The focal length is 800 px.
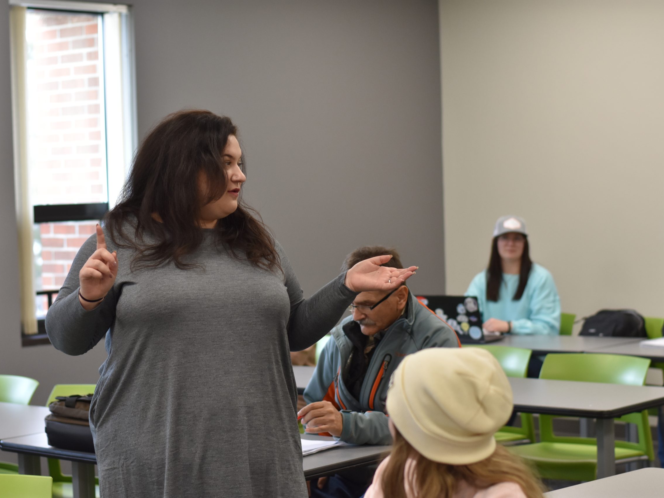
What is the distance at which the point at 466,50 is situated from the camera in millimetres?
6739

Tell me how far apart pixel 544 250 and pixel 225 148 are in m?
4.94

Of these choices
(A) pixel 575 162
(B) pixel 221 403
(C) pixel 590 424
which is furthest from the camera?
(A) pixel 575 162

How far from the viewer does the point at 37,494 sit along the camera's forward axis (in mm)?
2133

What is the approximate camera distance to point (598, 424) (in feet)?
10.1

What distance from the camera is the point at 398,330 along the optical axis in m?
2.75

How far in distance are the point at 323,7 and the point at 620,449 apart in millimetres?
3931

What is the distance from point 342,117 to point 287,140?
21.9 inches

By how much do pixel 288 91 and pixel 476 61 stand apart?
1.78 m

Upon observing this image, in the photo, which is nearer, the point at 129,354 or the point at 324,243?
the point at 129,354

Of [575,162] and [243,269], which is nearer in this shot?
[243,269]

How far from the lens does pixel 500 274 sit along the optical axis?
5621 mm

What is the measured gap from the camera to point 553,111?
637 cm

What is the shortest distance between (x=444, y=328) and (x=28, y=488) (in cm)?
139

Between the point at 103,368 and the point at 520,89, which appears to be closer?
the point at 103,368

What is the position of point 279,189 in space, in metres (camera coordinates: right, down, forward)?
(-0.38, -0.43, 5.86)

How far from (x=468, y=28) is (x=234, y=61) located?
2.20 m

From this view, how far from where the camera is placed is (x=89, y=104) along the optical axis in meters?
5.12

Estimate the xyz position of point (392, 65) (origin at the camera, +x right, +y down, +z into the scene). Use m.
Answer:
(0.49, -1.48, 6.48)

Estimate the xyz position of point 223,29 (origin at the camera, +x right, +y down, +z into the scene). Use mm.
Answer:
(-751, -1515, 5553)

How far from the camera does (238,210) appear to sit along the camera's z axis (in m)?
1.99

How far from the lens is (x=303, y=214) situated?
599 centimetres

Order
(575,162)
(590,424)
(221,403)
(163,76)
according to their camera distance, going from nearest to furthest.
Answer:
(221,403)
(590,424)
(163,76)
(575,162)
